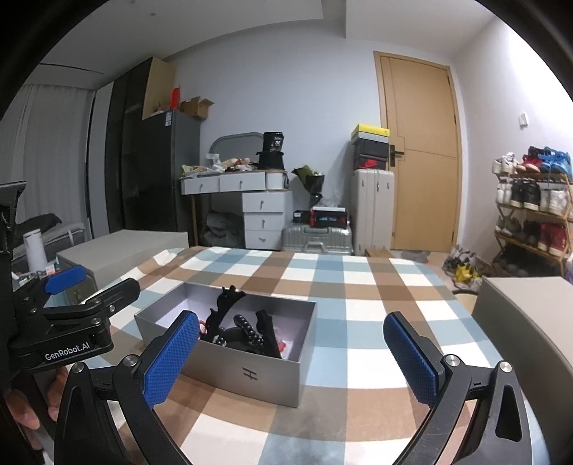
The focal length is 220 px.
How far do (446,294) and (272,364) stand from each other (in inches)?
14.88

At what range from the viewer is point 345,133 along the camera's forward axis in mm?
1850

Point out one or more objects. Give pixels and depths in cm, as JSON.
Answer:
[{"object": "matt grey cardboard box", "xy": [247, 372], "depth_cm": 15.5}]

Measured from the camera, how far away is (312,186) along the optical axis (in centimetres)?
184.6

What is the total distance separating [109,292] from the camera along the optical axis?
111 mm

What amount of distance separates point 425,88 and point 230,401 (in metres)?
2.682

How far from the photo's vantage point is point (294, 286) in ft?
1.361

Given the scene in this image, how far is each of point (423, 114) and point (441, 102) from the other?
32.4 cm

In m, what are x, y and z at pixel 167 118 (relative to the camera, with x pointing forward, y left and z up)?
(1.562, 1.179, 1.220)

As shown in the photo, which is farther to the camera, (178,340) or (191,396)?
(191,396)

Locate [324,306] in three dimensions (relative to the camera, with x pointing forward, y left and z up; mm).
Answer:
(346, -52, -92)

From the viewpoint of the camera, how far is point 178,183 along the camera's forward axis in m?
1.808

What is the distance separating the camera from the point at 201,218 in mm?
2106

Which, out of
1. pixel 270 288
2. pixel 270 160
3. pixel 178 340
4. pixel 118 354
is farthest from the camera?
pixel 270 160

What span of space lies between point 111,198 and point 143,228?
30.49 inches

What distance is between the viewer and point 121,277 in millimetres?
392

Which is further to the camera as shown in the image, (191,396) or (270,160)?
(270,160)

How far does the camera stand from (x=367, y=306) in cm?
33.8
